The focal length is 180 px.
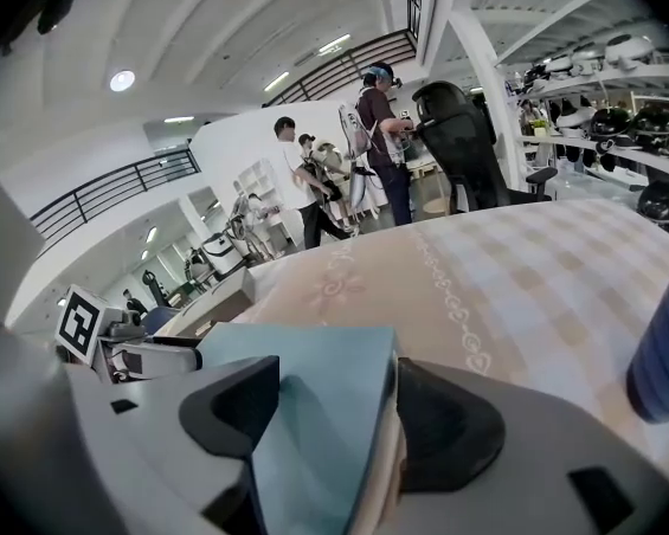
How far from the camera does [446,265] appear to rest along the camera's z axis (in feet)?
0.697

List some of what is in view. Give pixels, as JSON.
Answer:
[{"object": "book", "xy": [314, 382]}]

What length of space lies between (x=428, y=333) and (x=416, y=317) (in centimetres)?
2.3

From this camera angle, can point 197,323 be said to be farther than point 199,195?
No

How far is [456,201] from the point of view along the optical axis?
890mm

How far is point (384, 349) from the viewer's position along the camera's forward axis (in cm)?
9.0

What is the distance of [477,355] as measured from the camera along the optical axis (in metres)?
0.109

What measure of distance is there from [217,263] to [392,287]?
4.144 metres

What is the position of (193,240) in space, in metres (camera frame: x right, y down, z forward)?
(-6.871, -1.330, 7.439)

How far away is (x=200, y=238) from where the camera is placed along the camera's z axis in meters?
3.792

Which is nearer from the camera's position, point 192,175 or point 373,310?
point 373,310

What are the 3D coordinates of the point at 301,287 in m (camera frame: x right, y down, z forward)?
(-0.064, 0.037, 0.338)

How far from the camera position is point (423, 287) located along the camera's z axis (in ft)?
0.664

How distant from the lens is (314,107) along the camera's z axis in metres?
2.431

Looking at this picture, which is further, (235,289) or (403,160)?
(403,160)

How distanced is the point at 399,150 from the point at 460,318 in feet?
4.883

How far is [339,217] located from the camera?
119.16 inches

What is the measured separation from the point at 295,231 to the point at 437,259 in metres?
3.618
